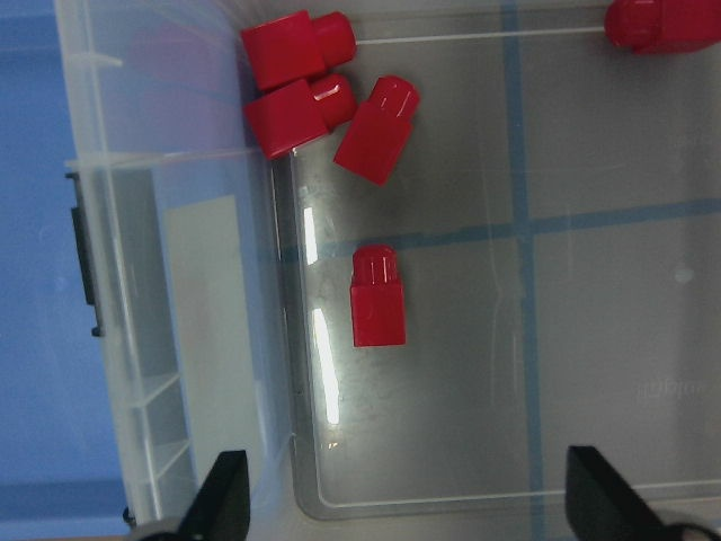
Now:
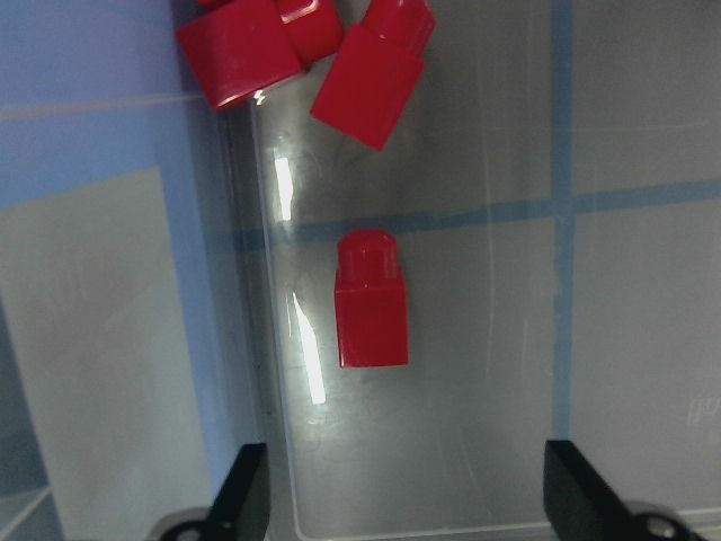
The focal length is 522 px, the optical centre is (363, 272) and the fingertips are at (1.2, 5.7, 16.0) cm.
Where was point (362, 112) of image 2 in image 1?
[369, 159]
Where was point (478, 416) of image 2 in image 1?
[465, 394]
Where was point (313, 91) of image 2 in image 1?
[335, 146]
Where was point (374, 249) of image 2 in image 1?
[380, 258]
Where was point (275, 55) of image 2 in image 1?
[309, 122]
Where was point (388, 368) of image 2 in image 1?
[391, 350]
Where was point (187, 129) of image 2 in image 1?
[249, 172]
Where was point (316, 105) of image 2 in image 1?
[337, 155]
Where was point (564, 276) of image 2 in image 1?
[528, 283]
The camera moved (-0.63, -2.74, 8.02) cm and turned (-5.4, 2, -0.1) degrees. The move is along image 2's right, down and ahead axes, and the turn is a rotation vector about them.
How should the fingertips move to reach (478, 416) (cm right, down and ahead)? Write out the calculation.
Same point in image 1: (465, 394)
Lens distortion: small
Without the rotation = (465, 394) rotated by (5.4, -2, 0.1) degrees = (444, 343)
Shift in y = 343 - 416 = -73 px
Pixels from centre = 343 - 272 = 71 px
Depth = (focal length * move down - pixels from centre * move ahead) / shift = (522 * (-2.74) - 71 * 8.02) / (-73) = (-1430.28 - 569.42) / (-73) = -1999.7 / (-73) = 27.4 cm
Right of the camera = (x - centre x) * depth / focal length = (478 - 363) * 27.4 / 522 = 6.0 cm
Down from the camera = (y - centre y) * depth / focal length = (416 - 272) * 27.4 / 522 = 7.6 cm
From the fingertips = (right, down, depth) - fingertips = (6.0, 7.6, 27.4) - (1.2, 5.7, 16.0) = (4.8, 1.9, 11.4) cm
Between the fingers? no
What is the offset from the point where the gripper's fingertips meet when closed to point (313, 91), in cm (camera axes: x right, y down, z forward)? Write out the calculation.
Same point in image 1: (335, 146)
Lens distortion: small
Without the rotation = (335, 146) rotated by (5.4, -2, 0.1) degrees = (316, 92)
Shift in x = 316 - 313 = 3 px, too small to triangulate
Estimated depth: about 22.9 cm
Right of the camera = (x - centre x) * depth / focal length = (313 - 363) * 22.9 / 522 = -2.2 cm
Down from the camera = (y - centre y) * depth / focal length = (91 - 272) * 22.9 / 522 = -7.9 cm
From the fingertips = (right, down, depth) - fingertips = (-2.2, -7.9, 22.9) - (1.2, 5.7, 16.0) = (-3.4, -13.6, 6.9) cm
Between the fingers? no
